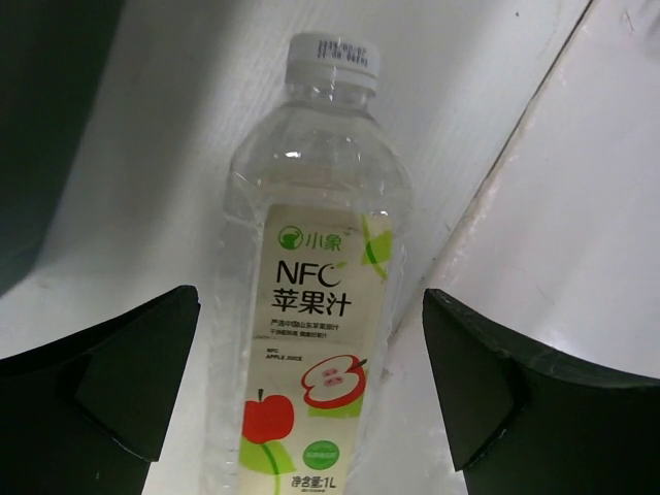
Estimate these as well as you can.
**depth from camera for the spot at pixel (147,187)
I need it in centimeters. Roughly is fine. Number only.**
21

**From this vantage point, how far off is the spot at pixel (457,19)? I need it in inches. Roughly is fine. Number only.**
8

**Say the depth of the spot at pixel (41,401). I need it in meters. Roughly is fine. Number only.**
0.07

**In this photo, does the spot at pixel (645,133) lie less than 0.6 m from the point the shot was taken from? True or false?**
true

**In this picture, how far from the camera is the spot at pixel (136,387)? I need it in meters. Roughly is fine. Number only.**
0.10

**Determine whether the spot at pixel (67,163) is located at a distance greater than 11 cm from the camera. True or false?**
true

